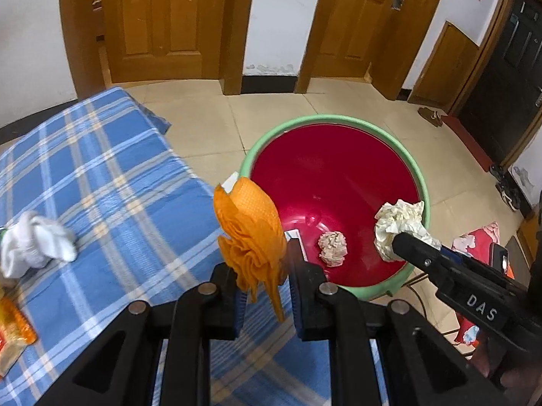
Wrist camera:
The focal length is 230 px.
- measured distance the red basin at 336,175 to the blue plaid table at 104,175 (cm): 35
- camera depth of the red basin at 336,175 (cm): 40
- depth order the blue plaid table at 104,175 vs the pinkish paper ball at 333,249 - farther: pinkish paper ball
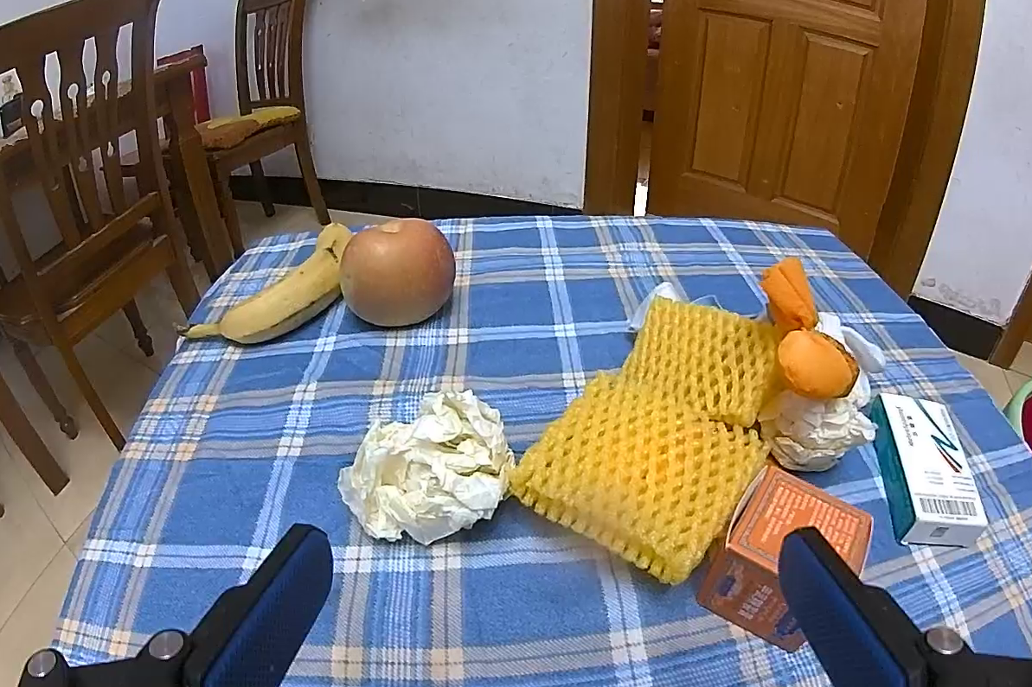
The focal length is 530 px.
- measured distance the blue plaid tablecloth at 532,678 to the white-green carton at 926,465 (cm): 21
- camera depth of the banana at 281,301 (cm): 30
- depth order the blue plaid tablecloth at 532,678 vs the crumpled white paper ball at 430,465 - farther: crumpled white paper ball
